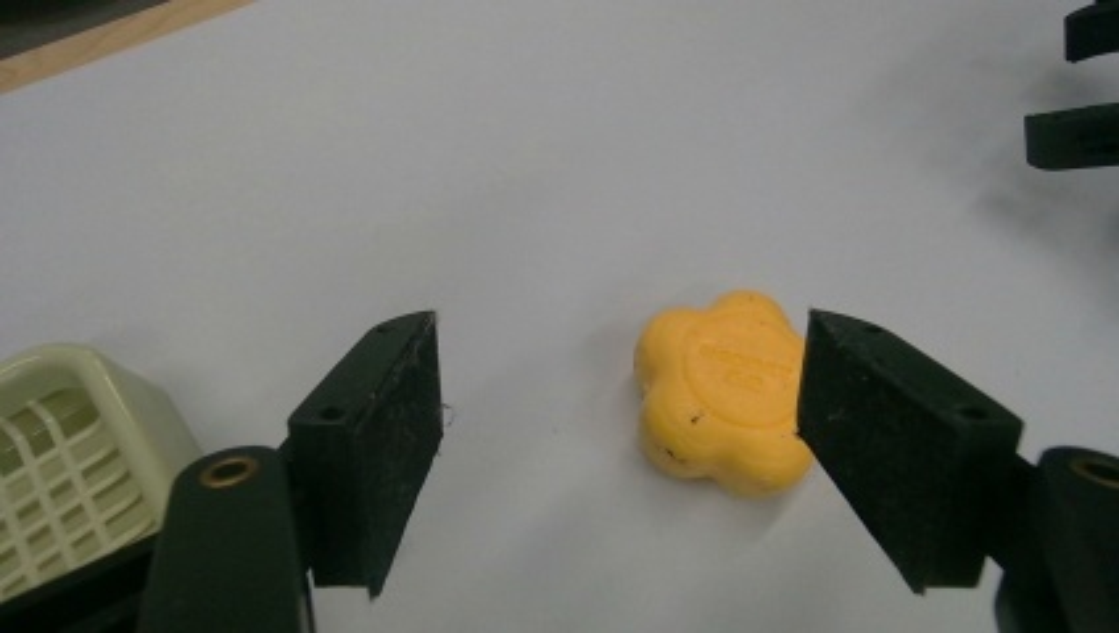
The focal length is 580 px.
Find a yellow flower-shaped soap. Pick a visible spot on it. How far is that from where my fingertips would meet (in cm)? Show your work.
Where the fingertips would meet: at (608, 354), depth ≈ 11.4 cm
Yellow flower-shaped soap: at (716, 360), depth ≈ 17.1 cm
Forward = object depth - fingertip depth = 17.1 - 11.4 = 5.7 cm
Right of the fingertips ≈ 3.7 cm
Down from the fingertips ≈ 0.5 cm
Distance = sqrt(forward^2 + right^2 + down^2) = sqrt(5.7^2 + 3.7^2 + 0.5^2) = 6.8 cm
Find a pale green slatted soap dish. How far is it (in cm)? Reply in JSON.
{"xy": [98, 447], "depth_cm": 17.4}
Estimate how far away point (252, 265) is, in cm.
23.1
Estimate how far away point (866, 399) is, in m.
0.08
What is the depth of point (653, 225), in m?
0.24
